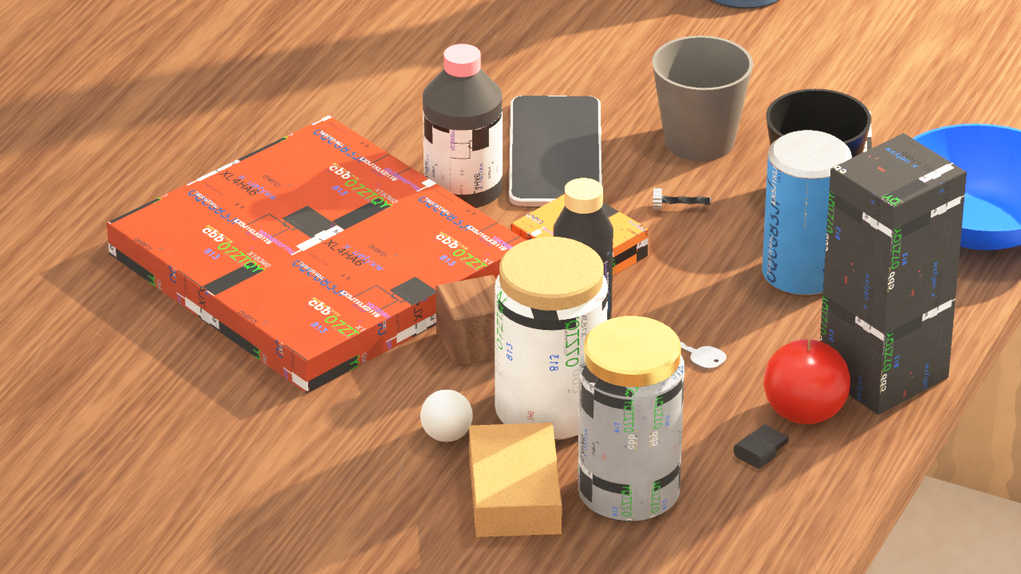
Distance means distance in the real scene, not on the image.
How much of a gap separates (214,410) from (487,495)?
255mm

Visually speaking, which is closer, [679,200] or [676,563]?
[676,563]

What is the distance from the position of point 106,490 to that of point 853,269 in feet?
1.929

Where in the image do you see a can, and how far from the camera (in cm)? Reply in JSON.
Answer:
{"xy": [798, 210], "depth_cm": 293.4}

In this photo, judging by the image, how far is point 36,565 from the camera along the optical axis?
2715 millimetres

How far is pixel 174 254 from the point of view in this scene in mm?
2977

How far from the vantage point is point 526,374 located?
2.796m

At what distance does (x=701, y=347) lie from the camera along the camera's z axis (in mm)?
2926

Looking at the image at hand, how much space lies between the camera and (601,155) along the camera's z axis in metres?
3.139

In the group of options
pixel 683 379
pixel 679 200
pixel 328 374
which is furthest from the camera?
pixel 679 200

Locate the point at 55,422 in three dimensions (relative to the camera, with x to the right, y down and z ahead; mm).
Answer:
(-350, 105, 2852)

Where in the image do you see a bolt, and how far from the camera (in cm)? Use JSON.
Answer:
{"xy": [675, 199], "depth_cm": 307.7}

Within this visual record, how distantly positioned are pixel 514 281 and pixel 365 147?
0.376 metres

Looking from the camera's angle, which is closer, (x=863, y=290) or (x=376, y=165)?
(x=863, y=290)

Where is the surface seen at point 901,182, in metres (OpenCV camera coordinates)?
(0.292, -0.078, 2.772)

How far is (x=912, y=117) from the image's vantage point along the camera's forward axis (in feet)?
10.496

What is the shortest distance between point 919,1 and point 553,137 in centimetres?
40.7

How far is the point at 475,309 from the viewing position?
113.82 inches

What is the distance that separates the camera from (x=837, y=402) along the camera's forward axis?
9.272ft
